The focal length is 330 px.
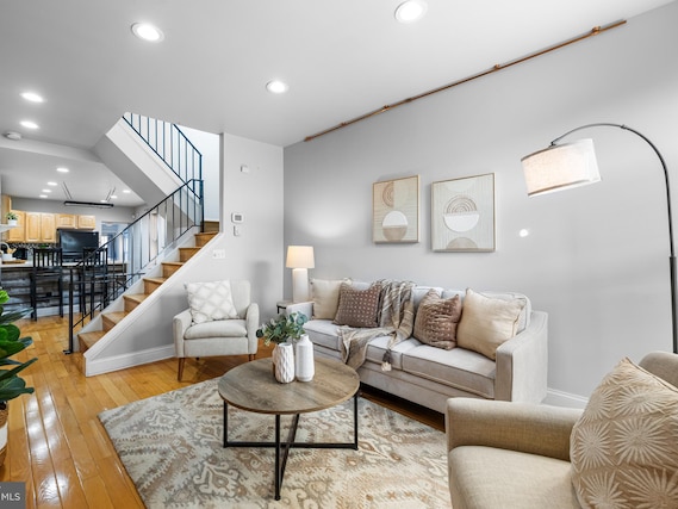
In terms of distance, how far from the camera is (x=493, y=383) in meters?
1.99

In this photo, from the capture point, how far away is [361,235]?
148 inches

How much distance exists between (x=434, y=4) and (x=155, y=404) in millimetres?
3344

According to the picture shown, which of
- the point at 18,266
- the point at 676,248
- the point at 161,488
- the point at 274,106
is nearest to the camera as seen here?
the point at 161,488

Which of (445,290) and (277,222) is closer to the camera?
(445,290)

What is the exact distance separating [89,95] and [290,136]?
2116mm

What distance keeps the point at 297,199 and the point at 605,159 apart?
321 cm

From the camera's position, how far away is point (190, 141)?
534 centimetres

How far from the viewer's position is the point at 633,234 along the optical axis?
226cm

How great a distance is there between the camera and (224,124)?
3.85 m

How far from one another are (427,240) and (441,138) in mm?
939

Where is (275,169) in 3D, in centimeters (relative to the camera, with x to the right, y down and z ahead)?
(-90, -120, 466)

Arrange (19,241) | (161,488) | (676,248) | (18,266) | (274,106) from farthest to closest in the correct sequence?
(19,241) → (18,266) → (274,106) → (676,248) → (161,488)

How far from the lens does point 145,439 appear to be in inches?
79.9

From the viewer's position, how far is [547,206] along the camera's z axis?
2557 millimetres

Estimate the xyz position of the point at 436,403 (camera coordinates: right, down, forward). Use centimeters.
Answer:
(65, 99, 225)

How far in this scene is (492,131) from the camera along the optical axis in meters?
2.81

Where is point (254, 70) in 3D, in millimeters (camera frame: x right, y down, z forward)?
(-705, -1521, 2724)

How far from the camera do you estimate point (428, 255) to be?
3207mm

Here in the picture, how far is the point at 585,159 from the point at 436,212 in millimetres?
1361

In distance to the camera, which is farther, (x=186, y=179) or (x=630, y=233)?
(x=186, y=179)

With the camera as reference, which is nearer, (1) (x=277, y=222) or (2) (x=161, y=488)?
(2) (x=161, y=488)

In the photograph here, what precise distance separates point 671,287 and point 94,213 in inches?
448
